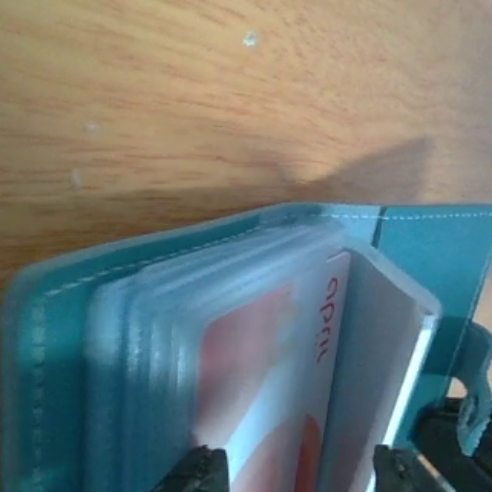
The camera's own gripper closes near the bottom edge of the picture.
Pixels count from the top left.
* **claw alignment to the card holder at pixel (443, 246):** Right: 3.9cm; up: 0.4cm.
* **camera depth of the card holder:** 16.9cm.
